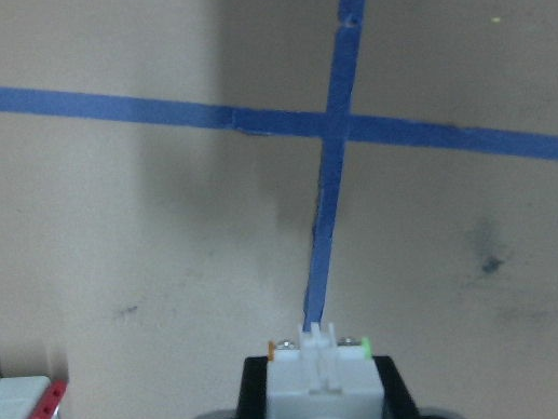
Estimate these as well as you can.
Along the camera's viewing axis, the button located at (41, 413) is 0.219 metres out.
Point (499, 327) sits 0.240 metres from the camera.
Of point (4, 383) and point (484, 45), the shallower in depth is point (484, 45).
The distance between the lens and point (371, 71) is 0.200 metres.
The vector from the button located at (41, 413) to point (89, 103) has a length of 0.136 metres.
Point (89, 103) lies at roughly 0.200 metres from the camera.
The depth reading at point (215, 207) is 0.216 metres.
